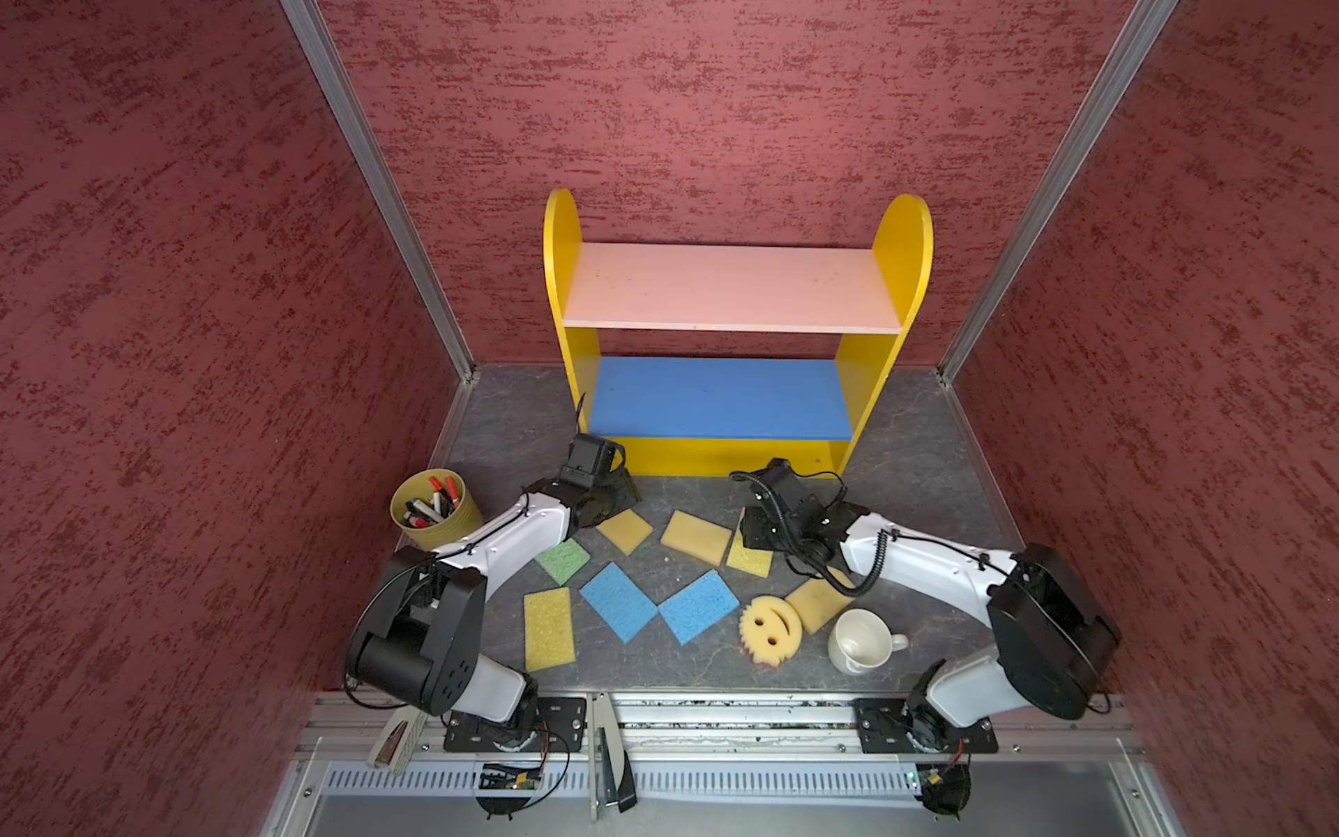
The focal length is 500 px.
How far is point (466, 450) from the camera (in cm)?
107.6
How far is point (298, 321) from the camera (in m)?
0.73
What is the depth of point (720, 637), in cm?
83.8
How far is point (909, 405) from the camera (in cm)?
117.0
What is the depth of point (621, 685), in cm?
79.1
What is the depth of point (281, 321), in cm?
70.0
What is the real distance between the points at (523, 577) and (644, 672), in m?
0.27
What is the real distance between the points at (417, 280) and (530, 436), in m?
0.40
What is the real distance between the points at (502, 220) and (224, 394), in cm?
54.4
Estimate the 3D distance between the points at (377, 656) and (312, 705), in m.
0.49
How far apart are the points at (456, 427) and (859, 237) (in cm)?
95.8
